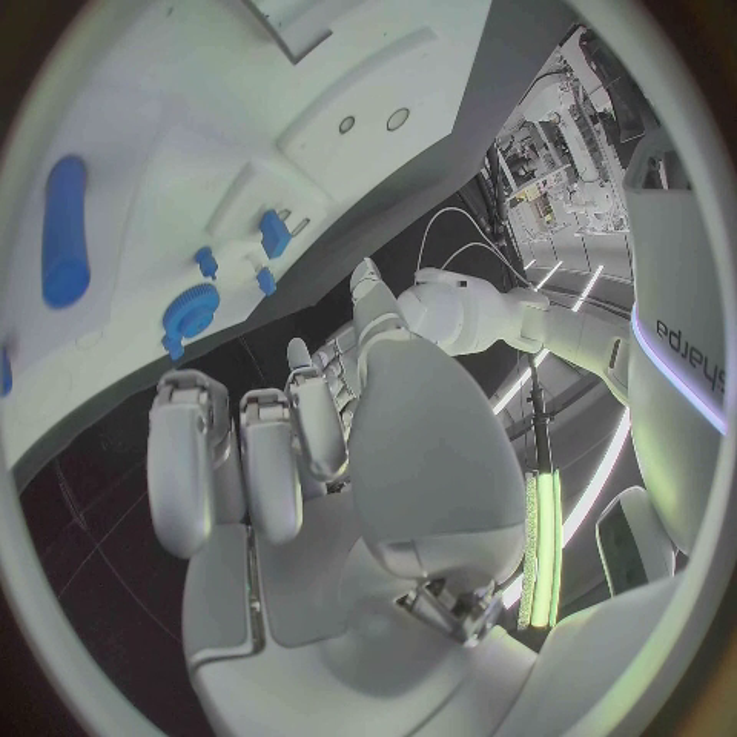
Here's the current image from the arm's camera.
Question: Checking: how far is point column 353, row 146 from my camera right now?
Answer: It's roughly 129 millimeters from the lens.

Question: Who's farther from the camera here, point column 360, row 177 or point column 455, row 163?
Answer: Point column 455, row 163 is farther.

Question: Point column 307, row 240 — depth?
Answer: 244 millimeters from the camera.

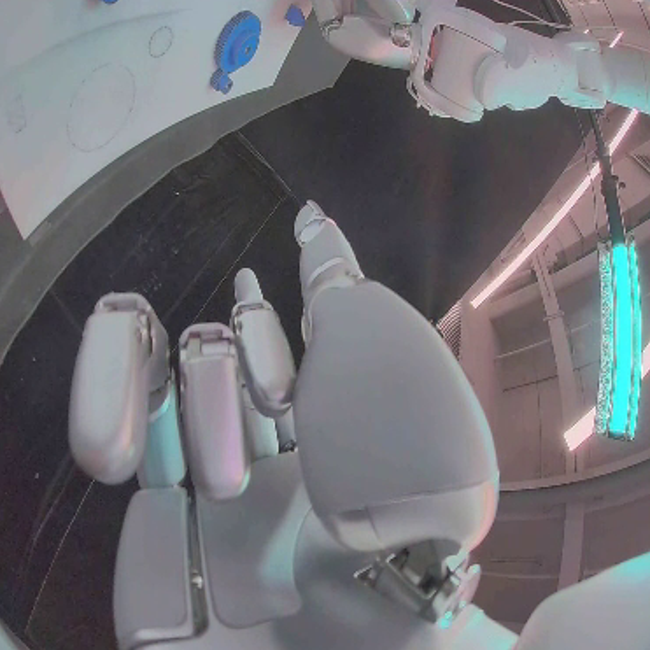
Question: Checking: how far is point column 323, row 84 from my camera right now?
Answer: It's roughly 525 millimeters from the lens.

Question: Who's farther from the camera here, point column 114, row 281 or point column 323, row 100?
Answer: Point column 323, row 100 is farther.

Question: Point column 379, row 268 — depth?
Answer: 1252 millimeters from the camera.

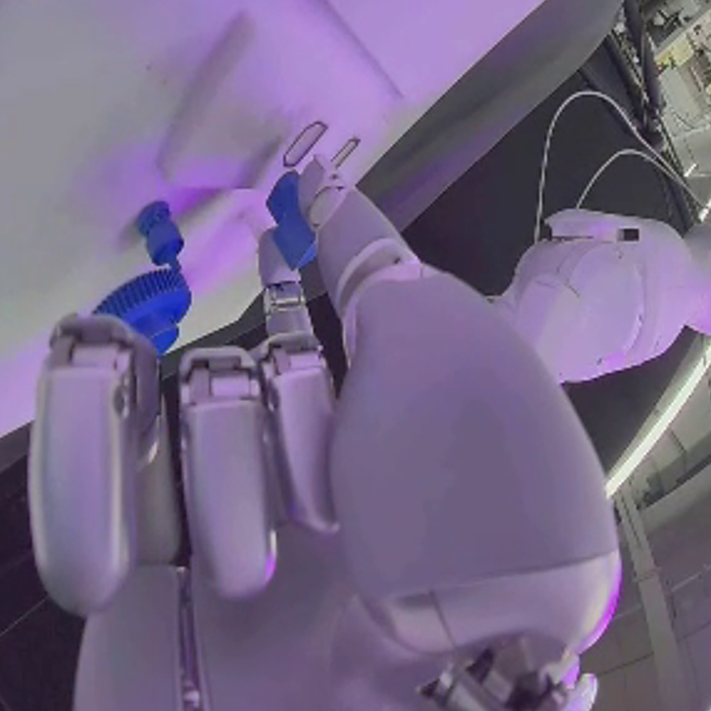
Question: Checking: how far is point column 582, row 135 from my camera right now?
Answer: It's roughly 555 millimeters from the lens.

Question: Who's farther from the camera here, point column 108, row 155 or point column 637, row 78?
Answer: Point column 637, row 78 is farther.

Question: Point column 441, row 1 — depth?
Answer: 102 millimeters from the camera.

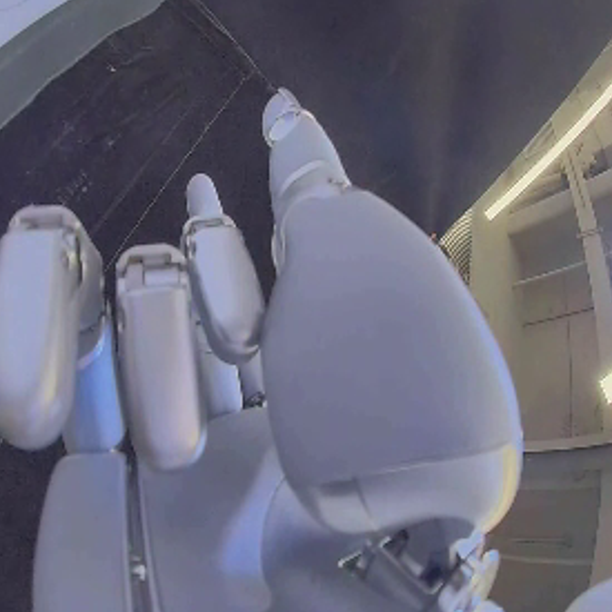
Question: Checking: how far is point column 432, row 72 from my camera right now?
Answer: It's roughly 872 millimeters from the lens.

Question: Who's farther from the camera here, point column 510, row 234 or point column 107, row 174?
Answer: Point column 510, row 234 is farther.

Question: Point column 501, row 208 — depth?
Answer: 2077 millimeters from the camera.

